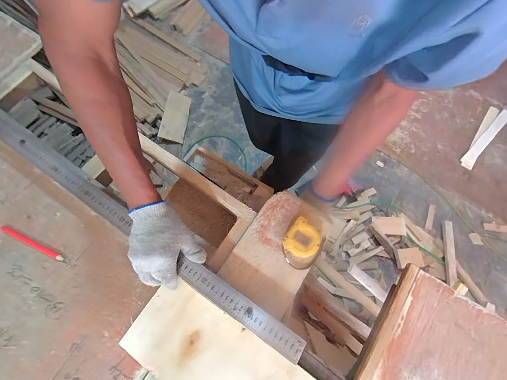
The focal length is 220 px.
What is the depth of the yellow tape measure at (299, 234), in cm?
42.4
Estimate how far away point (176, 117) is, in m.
1.268
